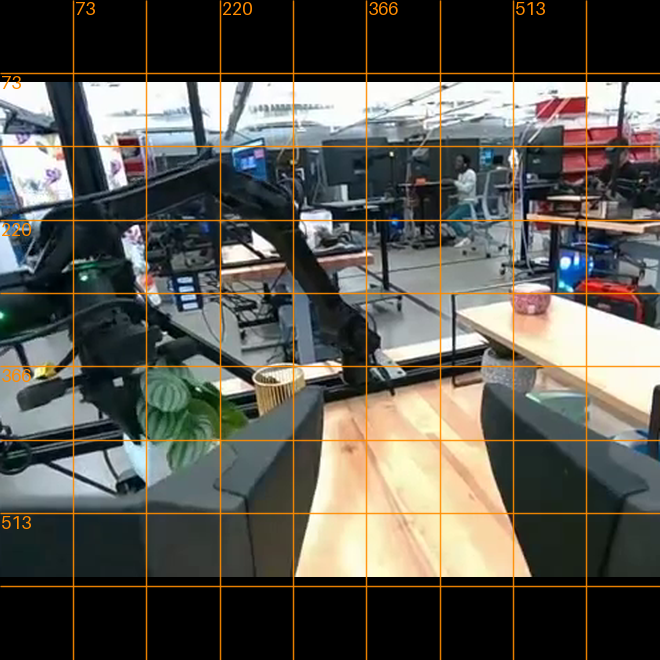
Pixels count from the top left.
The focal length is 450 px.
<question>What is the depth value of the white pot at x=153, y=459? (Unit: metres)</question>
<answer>0.53</answer>
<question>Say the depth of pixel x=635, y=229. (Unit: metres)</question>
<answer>2.69</answer>
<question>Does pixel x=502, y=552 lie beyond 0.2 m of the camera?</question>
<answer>yes</answer>
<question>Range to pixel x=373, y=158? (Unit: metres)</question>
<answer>3.69</answer>
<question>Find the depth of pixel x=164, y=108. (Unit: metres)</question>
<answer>4.40</answer>
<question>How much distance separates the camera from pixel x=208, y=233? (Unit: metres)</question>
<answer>2.35</answer>
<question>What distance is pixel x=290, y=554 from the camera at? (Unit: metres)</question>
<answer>0.08</answer>
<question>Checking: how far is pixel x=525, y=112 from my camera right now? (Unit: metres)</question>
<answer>4.35</answer>
